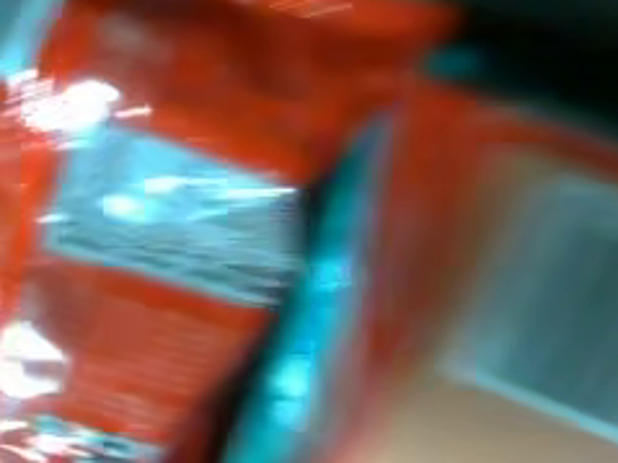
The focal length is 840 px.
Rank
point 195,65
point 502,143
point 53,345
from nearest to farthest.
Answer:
1. point 502,143
2. point 195,65
3. point 53,345

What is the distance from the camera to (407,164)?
0.391 ft

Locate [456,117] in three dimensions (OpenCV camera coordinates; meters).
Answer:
(0.018, -0.015, 0.114)

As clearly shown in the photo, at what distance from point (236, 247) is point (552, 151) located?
57 millimetres

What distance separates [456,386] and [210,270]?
1.99 inches

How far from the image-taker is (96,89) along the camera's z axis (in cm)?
13.2

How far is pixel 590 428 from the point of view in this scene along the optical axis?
4.62 inches

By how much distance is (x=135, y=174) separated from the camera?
0.455ft

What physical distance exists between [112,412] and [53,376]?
14mm

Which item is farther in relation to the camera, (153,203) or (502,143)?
(153,203)

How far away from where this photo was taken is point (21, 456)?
16.5cm

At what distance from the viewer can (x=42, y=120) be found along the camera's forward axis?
134 millimetres

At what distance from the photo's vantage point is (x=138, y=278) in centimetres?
14.9

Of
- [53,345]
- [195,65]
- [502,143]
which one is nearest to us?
[502,143]

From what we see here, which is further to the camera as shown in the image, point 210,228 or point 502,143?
point 210,228

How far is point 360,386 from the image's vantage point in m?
0.120

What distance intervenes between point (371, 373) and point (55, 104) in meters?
0.065

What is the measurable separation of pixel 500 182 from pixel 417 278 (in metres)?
0.016

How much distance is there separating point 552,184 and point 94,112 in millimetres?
69

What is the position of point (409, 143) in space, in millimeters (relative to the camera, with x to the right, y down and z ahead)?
(13, -12, 120)

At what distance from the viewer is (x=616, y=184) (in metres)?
0.111

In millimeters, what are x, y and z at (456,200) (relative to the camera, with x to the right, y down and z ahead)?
(18, -4, 113)

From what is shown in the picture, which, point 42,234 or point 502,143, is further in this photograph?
point 42,234
